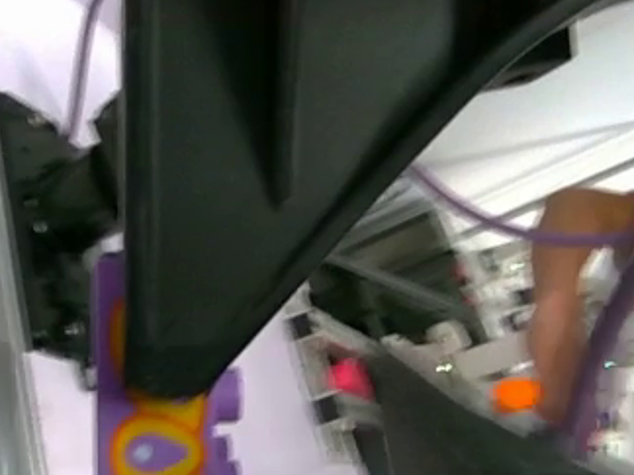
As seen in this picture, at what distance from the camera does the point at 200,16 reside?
10.9cm

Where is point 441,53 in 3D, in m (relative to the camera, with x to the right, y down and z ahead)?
(0.018, -0.027, 0.119)

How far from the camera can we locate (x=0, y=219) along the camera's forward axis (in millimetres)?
475

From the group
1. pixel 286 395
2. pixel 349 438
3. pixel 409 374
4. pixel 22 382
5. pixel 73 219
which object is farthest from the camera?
pixel 349 438

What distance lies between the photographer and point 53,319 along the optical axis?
0.476 metres

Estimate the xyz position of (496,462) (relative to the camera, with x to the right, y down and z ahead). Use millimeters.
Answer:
(22, 28, 98)

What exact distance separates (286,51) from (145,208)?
0.030 metres

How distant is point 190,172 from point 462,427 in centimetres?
5.3

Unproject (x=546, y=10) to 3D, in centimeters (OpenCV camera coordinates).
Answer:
(3.2, -3.2, 11.5)

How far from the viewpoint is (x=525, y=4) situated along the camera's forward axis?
0.380 ft

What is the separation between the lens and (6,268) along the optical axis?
459 millimetres

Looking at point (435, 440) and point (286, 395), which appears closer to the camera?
point (435, 440)

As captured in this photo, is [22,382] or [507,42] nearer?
[507,42]

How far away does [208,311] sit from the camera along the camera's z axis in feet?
0.368

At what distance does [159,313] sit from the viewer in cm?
11.0

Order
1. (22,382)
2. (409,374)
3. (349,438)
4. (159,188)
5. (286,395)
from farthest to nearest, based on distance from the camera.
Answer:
(349,438), (286,395), (22,382), (409,374), (159,188)

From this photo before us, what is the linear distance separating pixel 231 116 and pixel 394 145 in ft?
0.079

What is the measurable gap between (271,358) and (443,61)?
732mm

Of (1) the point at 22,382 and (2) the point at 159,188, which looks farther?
(1) the point at 22,382

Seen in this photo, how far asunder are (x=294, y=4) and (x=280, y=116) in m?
0.015

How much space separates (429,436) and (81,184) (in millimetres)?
417

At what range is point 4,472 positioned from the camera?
390 millimetres

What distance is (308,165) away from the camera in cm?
11.4
